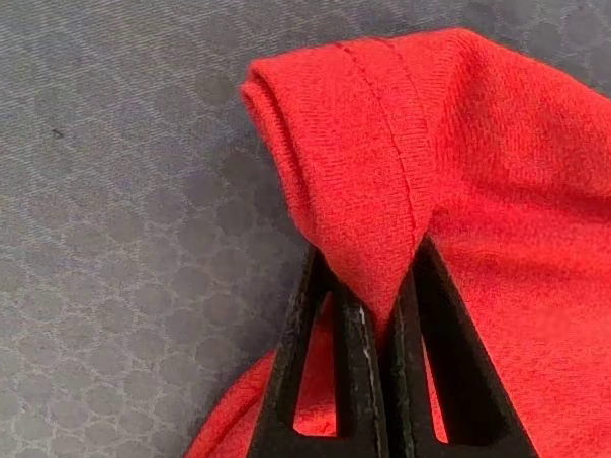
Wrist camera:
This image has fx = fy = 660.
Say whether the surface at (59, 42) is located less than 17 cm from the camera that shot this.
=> yes
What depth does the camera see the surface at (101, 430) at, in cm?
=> 13.2 cm
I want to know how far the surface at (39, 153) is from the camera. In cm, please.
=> 11.7 cm
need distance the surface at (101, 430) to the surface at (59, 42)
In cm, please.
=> 7.5 cm
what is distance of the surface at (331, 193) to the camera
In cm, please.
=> 10.0 cm
